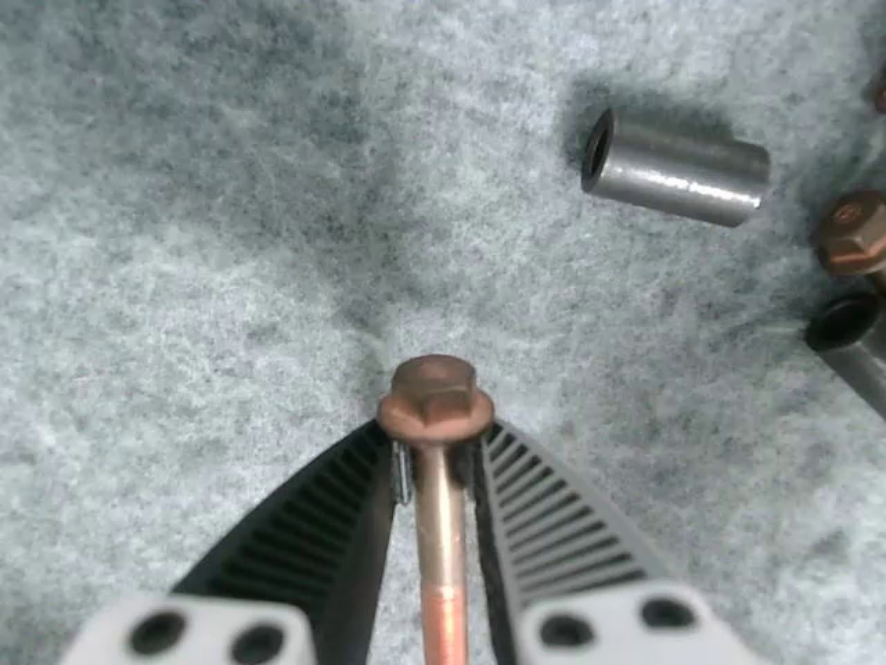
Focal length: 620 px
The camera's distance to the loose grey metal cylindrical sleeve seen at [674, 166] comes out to 126 mm.
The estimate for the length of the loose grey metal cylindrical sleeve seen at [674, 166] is 37 mm.
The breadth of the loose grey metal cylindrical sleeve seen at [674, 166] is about 15 mm.
